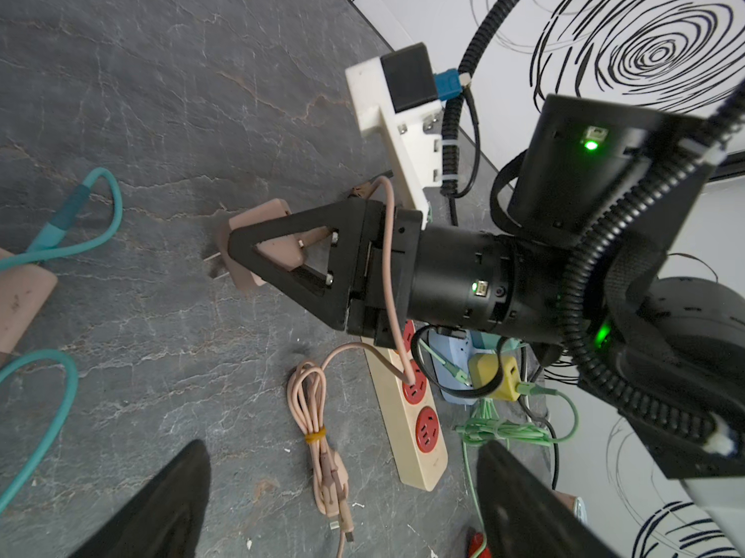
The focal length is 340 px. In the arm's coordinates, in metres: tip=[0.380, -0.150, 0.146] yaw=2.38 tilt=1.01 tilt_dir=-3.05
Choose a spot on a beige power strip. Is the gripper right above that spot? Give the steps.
Beige power strip: at (407, 403)
Where the gripper would land: (164, 396)
Offset right in the image: about 0.199 m
Offset up in the image: about -0.023 m
Image right, in the arm's axes = (cos(yaw), sin(yaw)) = (cos(2.38), sin(2.38)) = (-0.724, 0.690)
Image up, in the arm's axes = (-sin(yaw), cos(yaw)) = (-0.690, -0.724)
Move = offset right * image right + offset up * image up = 0.199 * (-0.724, 0.690) + (-0.023) * (-0.690, -0.724) = (-0.128, 0.154) m
Goal = tip + move = (0.380, -0.150) + (-0.128, 0.154) = (0.252, 0.004) m
Length of the move = sqrt((-0.128)^2 + 0.154^2) = 0.200 m
Lined up (within 0.02 m)? 0.200 >= 0.02, so no
